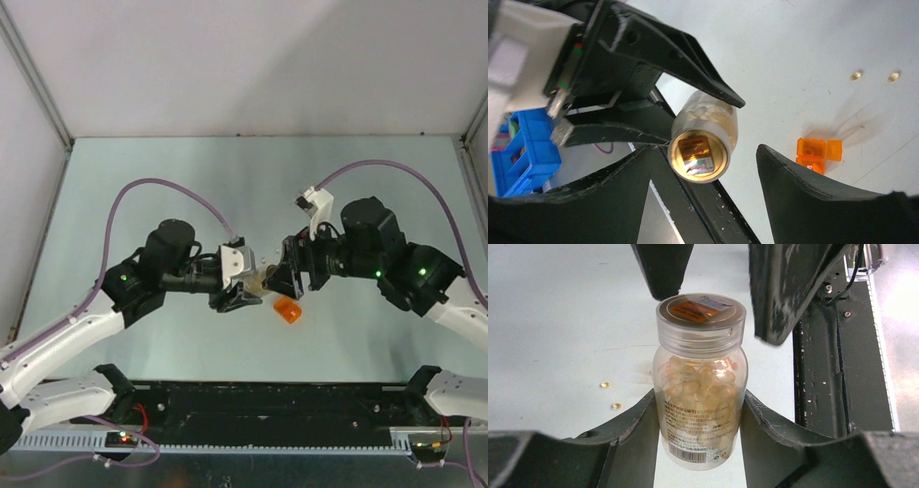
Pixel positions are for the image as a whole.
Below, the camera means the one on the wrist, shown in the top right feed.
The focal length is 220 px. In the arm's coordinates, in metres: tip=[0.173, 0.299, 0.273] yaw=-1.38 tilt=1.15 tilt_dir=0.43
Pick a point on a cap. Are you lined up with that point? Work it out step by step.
Cap: pixel (699, 155)
Going straight down, the gripper lands at: (704, 148)
Error right in the picture ≈ 0.004 m
Error up in the picture ≈ -0.006 m
Picture right, in the arm's axes = (cos(yaw), sin(yaw)) = (cos(-1.38), sin(-1.38)) = (0.190, -0.982)
Picture up, in the arm's axes = (-sin(yaw), cos(yaw)) = (0.982, 0.190)
Move = error right × picture right + error up × picture up = 0.004 × (0.190, -0.982) + (-0.006) × (0.982, 0.190) = (-0.005, -0.005) m
Target = tip + move = (0.173, 0.299) + (-0.005, -0.005) = (0.168, 0.294) m
Distance to move = √((-0.005)² + (-0.005)²) = 0.007 m
Lined up (within 0.02 m)? 0.007 < 0.02, so yes
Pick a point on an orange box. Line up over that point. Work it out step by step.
Orange box: pixel (815, 154)
Going straight down, the gripper lands at: (704, 148)
Error right in the picture ≈ 0.063 m
Error up in the picture ≈ 0.007 m (measured in the arm's xy plane; from this camera angle, the point appears below the landing spot)
Picture right, in the arm's axes = (cos(yaw), sin(yaw)) = (cos(-1.38), sin(-1.38)) = (0.190, -0.982)
Picture up, in the arm's axes = (-sin(yaw), cos(yaw)) = (0.982, 0.190)
Move = error right × picture right + error up × picture up = 0.063 × (0.190, -0.982) + 0.007 × (0.982, 0.190) = (0.019, -0.061) m
Target = tip + move = (0.173, 0.299) + (0.019, -0.061) = (0.192, 0.238) m
Distance to move = √(0.019² + (-0.061)²) = 0.064 m
Already lined up (within 0.02 m)? 0.064 ≥ 0.02, so no
